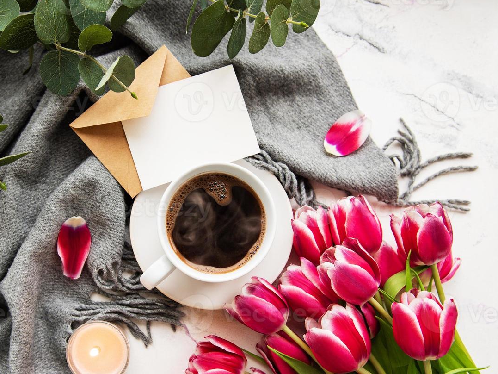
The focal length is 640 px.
Give the depth of the white saucer relative to the camera. I need it in centimetres.

55.7cm.

How far is the white coffee cup from where the picture was taken? I need it in centimetres.

52.6cm.

Judging from the image, how far is the lit tea light candle at (97, 352) from the white coffee cup at (172, 256)? I need it in centimetres.

11.5cm.

Any idea how far the white saucer at (196, 287) is from the kraft paper envelope at (122, 109)? I need it in centimetres.

17.0cm.

How far does the black coffee lie from the point of view of this shot? I need it in centimetres.

56.6cm.

